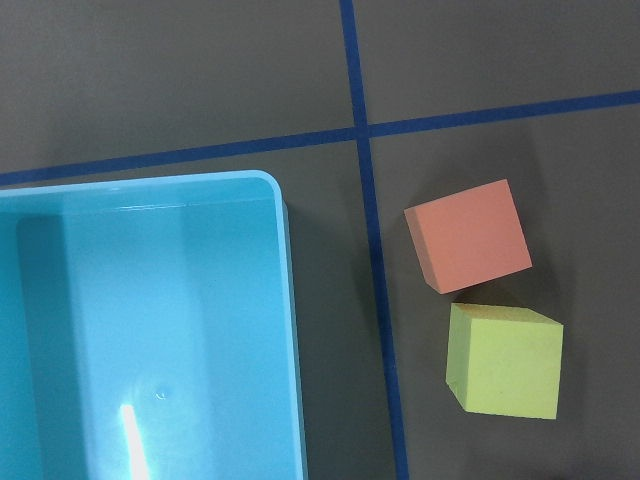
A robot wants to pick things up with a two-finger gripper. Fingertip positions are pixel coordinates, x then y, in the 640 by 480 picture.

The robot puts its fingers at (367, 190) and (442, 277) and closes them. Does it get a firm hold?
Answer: No

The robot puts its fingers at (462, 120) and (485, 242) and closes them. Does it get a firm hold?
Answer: No

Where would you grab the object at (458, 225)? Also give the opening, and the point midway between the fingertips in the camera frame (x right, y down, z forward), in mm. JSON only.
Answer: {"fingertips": [[457, 177], [479, 289]], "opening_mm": 82, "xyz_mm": [108, -6, 336]}

